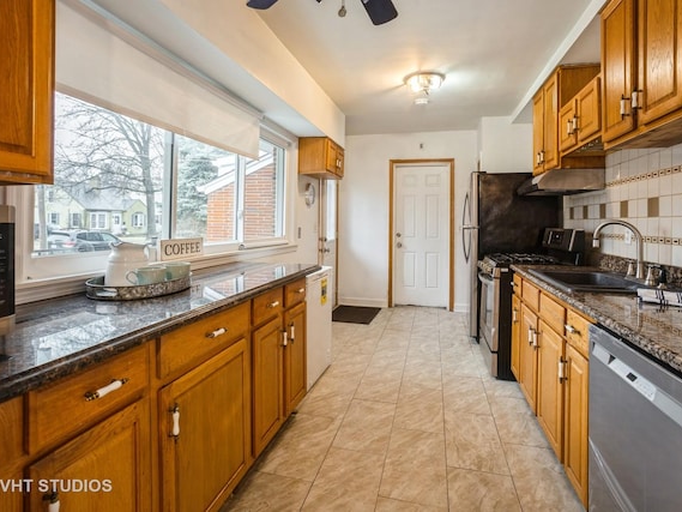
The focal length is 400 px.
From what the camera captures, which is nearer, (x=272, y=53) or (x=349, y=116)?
(x=272, y=53)

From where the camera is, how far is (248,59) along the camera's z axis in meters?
2.28

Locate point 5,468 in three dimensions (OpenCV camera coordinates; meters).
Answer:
(-0.63, 0.40, 0.73)

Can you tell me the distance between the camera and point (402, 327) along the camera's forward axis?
14.9 ft

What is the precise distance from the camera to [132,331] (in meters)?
1.04

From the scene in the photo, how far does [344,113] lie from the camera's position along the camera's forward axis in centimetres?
452

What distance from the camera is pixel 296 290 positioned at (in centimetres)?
237

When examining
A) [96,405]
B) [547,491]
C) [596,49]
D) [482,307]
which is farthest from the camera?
[482,307]

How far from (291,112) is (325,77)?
0.58 meters

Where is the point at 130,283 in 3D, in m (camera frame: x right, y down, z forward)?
(-0.79, 0.10, 1.47)

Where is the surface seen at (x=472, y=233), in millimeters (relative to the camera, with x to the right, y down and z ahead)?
(1286, -223, 3992)

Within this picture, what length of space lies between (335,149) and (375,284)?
7.18ft

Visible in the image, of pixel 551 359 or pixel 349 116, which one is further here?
pixel 349 116

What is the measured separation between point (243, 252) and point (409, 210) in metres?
3.13

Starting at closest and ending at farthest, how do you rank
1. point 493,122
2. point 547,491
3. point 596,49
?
point 547,491 < point 596,49 < point 493,122

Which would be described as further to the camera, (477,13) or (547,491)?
(477,13)

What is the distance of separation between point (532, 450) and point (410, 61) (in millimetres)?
2738

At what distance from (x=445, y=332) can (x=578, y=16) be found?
2.97 m

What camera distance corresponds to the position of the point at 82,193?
1709 mm

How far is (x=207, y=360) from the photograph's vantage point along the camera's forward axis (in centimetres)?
141

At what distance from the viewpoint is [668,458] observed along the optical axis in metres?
1.01

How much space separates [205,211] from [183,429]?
1666mm

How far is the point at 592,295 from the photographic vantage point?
175 cm
